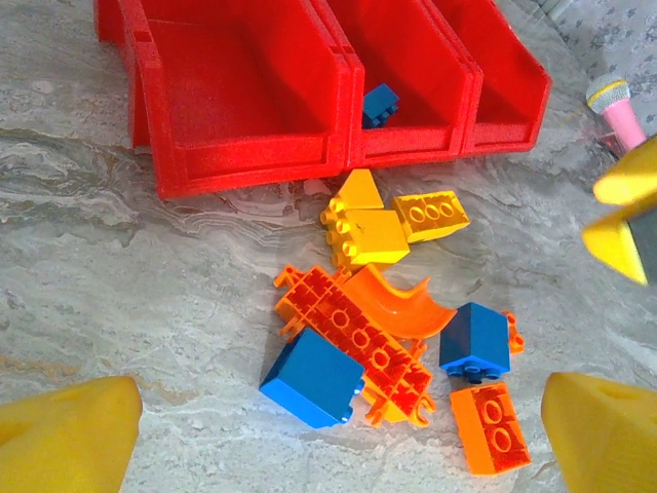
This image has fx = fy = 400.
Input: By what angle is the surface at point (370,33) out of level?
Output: 88°.
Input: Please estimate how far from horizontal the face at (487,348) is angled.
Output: 1°.
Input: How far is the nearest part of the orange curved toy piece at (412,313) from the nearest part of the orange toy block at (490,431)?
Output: 0.036 m.
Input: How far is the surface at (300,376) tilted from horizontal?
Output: 2°.
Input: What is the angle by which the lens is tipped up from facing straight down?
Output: 37°.
